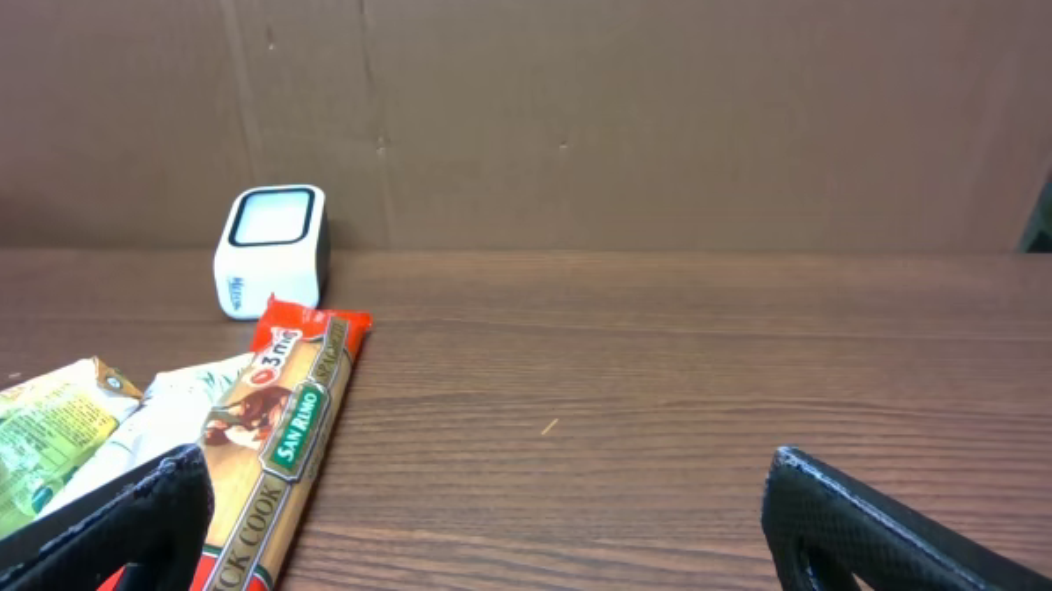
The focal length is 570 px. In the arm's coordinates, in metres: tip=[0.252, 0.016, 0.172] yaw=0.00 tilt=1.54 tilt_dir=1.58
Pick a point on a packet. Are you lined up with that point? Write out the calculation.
Packet: pixel (9, 447)
Where the gripper would land if lowered straight down: below the image
Offset right in the image ≈ -0.239 m
Offset up in the image ≈ 0.140 m
Image right, in the arm's axes = (cos(yaw), sin(yaw)) = (cos(0.00), sin(0.00)) = (1.000, 0.000)
Image up, in the arm's axes = (-sin(yaw), cos(yaw)) = (0.000, 1.000)
Move = offset right × image right + offset up × image up = -0.239 × (1.000, 0.000) + 0.140 × (0.000, 1.000) = (-0.239, 0.140) m
Goal = tip + move = (0.252, 0.016) + (-0.239, 0.140) = (0.013, 0.156) m
Distance to move = √((-0.239)² + 0.140²) = 0.277 m
Lined up (within 0.02 m)? 0.277 ≥ 0.02, so no
